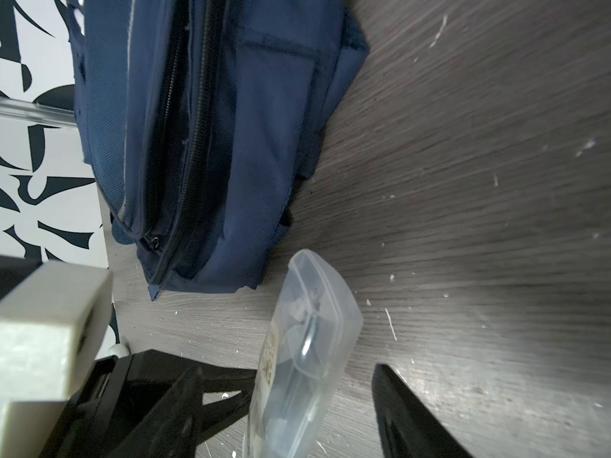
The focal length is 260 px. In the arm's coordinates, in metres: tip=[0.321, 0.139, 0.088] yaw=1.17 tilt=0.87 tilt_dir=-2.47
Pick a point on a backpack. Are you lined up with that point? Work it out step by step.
Backpack: pixel (210, 84)
Spot straight below the gripper: (392, 317)
Gap right in the image: about -0.064 m
Gap up in the image: about 0.116 m
Image right, in the arm's axes = (cos(yaw), sin(yaw)) = (cos(1.17), sin(1.17)) = (0.390, 0.921)
Image up, in the arm's axes = (-sin(yaw), cos(yaw)) = (-0.921, 0.390)
Move = gap right * image right + gap up * image up = -0.064 * (0.390, 0.921) + 0.116 * (-0.921, 0.390) = (-0.132, -0.014) m
Goal = tip + move = (0.321, 0.139) + (-0.132, -0.014) = (0.189, 0.125) m
Length of the move = sqrt((-0.132)^2 + (-0.014)^2) = 0.133 m
Lined up (within 0.02 m)? 0.133 >= 0.02, so no
